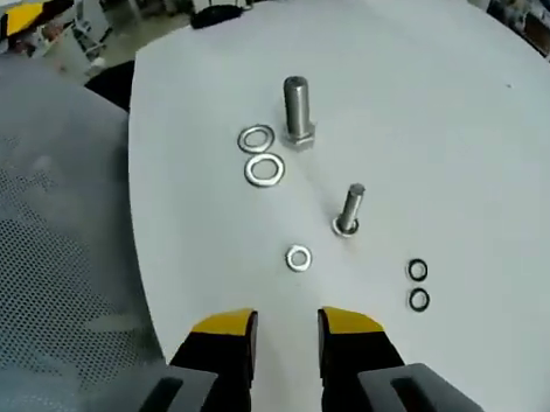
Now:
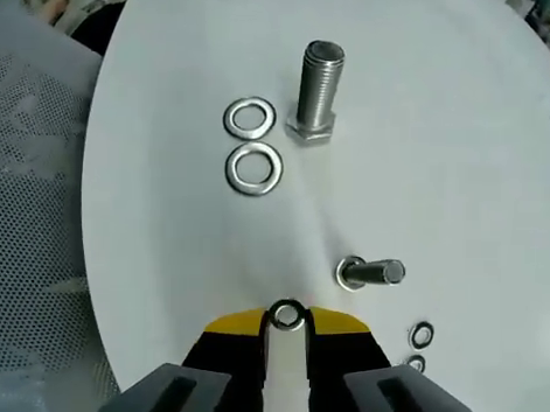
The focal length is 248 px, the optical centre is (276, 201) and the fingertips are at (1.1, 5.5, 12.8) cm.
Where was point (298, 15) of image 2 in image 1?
[277, 59]
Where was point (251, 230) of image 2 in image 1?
[269, 210]
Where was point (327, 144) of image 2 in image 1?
[313, 145]
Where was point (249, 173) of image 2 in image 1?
[261, 173]
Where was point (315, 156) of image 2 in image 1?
[308, 155]
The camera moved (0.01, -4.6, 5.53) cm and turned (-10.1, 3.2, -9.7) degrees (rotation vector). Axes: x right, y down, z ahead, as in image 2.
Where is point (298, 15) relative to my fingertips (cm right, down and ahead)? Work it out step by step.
In image 1: (277, 59)
Lens distortion: too large to triangulate
Estimated depth ~ 20.2 cm
Right of the camera ~ 2.2 cm
Down from the camera ~ -19.2 cm
From the fingertips = (right, down, depth) - fingertips = (2.2, -19.2, 20.2) - (1.1, 5.5, 12.8) = (1.1, -24.7, 7.4) cm
Between the fingers? no
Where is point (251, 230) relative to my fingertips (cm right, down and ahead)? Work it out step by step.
In image 1: (269, 210)
Lens distortion: small
With the camera's turn undone = (269, 210) rotated by (10.1, -3.2, 9.7) degrees = (257, 164)
Parallax in y = 164 - 230 = -66 px
Pixels from centre = 164 - 201 = -37 px
Depth = (focal length * move down - pixels from centre * move ahead) / parallax = (248 * (-4.6) - (-37) * 5.53) / (-66) = (-1140.8 - (-204.61)) / (-66) = -936.19 / (-66) = 14.2 cm
Right of the camera = (x - centre x) * depth / focal length = (251 - 276) * 14.2 / 248 = -1.4 cm
Down from the camera = (y - centre y) * depth / focal length = (230 - 201) * 14.2 / 248 = 1.7 cm
From the fingertips = (right, down, depth) - fingertips = (-1.4, 1.7, 14.2) - (1.1, 5.5, 12.8) = (-2.5, -3.8, 1.4) cm
Between the fingers? no
